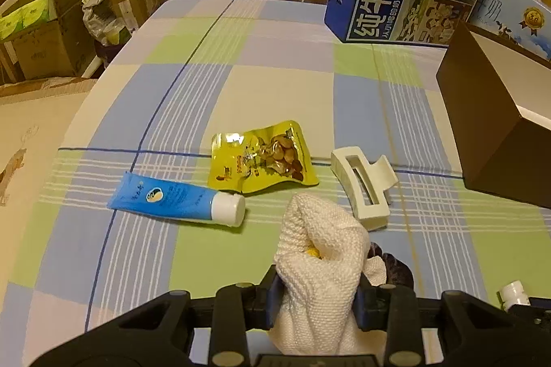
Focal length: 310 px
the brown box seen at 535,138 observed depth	252 mm
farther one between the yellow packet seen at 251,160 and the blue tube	the yellow packet
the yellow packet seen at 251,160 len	102 mm
